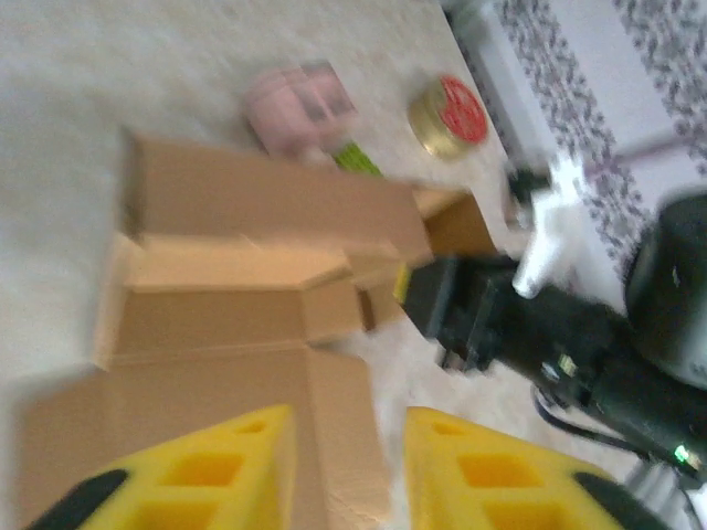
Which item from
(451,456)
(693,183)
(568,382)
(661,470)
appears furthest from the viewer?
(661,470)

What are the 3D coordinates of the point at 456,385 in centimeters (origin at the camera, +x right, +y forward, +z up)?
(10.9, 42.6, -11.5)

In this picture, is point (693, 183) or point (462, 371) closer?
point (462, 371)

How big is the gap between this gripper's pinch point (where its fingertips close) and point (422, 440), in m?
0.023

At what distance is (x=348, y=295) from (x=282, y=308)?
2.31 inches

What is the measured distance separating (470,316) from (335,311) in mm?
126

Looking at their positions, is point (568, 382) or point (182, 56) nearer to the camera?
point (568, 382)

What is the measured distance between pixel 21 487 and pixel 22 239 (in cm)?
14.3

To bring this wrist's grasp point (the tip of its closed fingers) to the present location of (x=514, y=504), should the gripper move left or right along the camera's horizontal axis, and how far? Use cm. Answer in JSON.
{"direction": "right", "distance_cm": 2.2}

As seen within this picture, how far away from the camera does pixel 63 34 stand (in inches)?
12.66

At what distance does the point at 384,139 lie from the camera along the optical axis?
0.484m

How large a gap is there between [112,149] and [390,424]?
1.013 ft

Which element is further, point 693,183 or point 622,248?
point 622,248

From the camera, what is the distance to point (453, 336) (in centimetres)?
24.8

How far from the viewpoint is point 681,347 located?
16.5cm

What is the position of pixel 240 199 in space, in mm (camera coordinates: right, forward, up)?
(-44, 179, 29)

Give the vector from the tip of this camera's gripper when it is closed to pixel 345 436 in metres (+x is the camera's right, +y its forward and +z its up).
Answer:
(-0.002, 0.240, -0.095)

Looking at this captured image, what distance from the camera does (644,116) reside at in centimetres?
54.5

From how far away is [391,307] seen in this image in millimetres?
336

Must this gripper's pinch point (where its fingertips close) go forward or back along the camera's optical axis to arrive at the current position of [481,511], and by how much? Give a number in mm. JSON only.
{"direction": "back", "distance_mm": 38}

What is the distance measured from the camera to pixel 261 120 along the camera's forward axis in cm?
36.0

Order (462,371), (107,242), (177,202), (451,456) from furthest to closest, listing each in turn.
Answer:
(107,242), (462,371), (177,202), (451,456)

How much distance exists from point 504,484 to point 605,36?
67.3cm

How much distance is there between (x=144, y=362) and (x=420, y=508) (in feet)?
0.829

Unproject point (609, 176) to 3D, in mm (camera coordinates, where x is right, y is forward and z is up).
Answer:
(360, 589, 127)

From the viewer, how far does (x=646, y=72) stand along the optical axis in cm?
53.5

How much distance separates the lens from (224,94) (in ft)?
1.262
